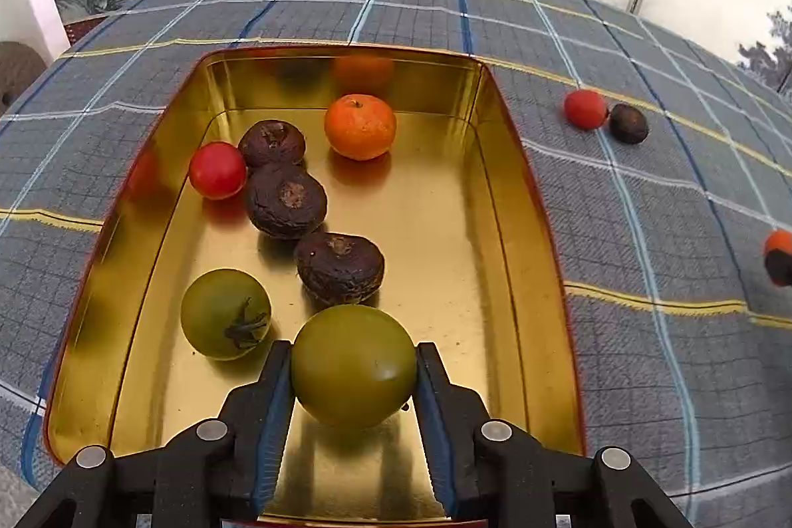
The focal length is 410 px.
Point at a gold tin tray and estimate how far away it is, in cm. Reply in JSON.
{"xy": [451, 208], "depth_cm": 21.7}
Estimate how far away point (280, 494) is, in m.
0.134
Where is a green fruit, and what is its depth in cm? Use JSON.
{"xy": [225, 310], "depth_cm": 14.5}
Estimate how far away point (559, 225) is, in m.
0.213
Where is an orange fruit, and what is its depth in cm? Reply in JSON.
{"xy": [358, 124], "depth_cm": 21.2}
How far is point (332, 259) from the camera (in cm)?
16.6
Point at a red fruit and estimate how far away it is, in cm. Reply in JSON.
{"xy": [218, 169], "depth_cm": 19.8}
